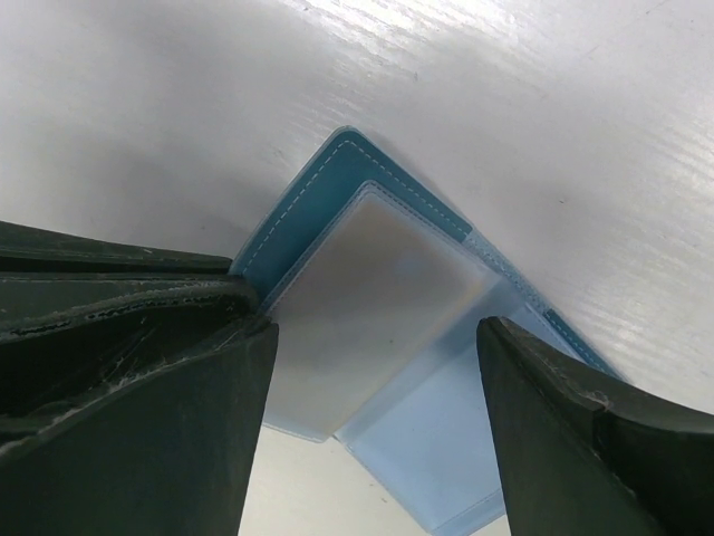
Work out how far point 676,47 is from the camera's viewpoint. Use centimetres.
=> Roughly 13.8cm.
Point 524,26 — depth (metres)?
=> Its depth is about 0.142m.
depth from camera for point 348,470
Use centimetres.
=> Its depth is about 21.6cm.
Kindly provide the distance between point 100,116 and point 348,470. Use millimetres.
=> Estimated: 173mm.
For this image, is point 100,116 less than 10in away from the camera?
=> Yep
